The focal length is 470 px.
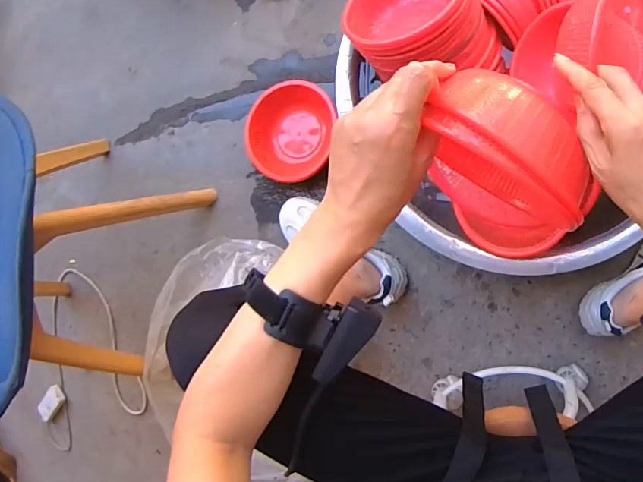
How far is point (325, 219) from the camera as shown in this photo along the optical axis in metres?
0.342

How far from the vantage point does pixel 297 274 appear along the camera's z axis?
1.096ft

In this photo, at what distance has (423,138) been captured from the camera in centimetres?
31.9

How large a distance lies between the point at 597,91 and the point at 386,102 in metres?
0.146

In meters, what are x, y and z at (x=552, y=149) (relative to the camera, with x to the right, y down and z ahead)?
(0.154, -0.062, 0.283)

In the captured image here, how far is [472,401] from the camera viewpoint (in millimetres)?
554

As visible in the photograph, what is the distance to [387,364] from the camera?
0.814 meters

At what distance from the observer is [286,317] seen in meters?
0.329

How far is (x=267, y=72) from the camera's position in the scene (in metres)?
0.854

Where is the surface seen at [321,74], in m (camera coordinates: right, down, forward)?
(-0.010, -0.292, 0.802)

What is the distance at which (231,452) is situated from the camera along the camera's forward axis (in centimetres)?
32.4

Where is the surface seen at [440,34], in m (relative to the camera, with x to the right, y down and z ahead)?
(0.135, -0.253, 0.519)

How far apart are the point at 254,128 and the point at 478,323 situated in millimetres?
524

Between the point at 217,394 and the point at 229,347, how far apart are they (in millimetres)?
37

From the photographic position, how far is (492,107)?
0.291 metres
